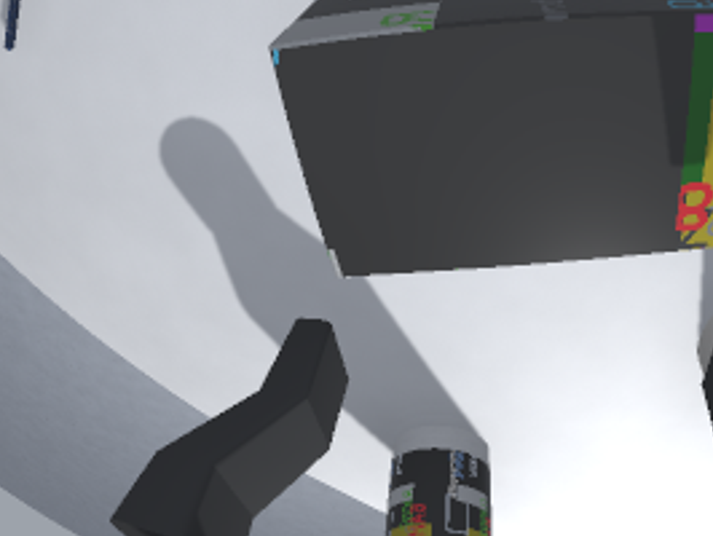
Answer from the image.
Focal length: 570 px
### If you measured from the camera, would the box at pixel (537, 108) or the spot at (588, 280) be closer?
the box at pixel (537, 108)

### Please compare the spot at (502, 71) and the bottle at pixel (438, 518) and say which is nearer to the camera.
the spot at (502, 71)

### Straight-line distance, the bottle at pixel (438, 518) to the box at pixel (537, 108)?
around 0.228 m

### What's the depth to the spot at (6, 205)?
around 0.265 m

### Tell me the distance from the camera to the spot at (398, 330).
around 0.263 m

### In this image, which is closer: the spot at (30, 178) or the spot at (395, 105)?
the spot at (395, 105)

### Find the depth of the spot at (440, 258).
around 0.137 m

